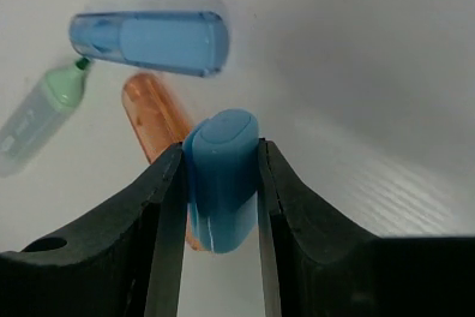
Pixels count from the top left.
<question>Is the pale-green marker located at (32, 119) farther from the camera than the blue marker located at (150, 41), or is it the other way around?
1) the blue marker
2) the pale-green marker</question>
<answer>2</answer>
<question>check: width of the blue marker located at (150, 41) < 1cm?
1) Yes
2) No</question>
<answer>2</answer>
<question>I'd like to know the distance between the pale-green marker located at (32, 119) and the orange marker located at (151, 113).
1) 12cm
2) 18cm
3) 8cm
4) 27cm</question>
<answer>3</answer>
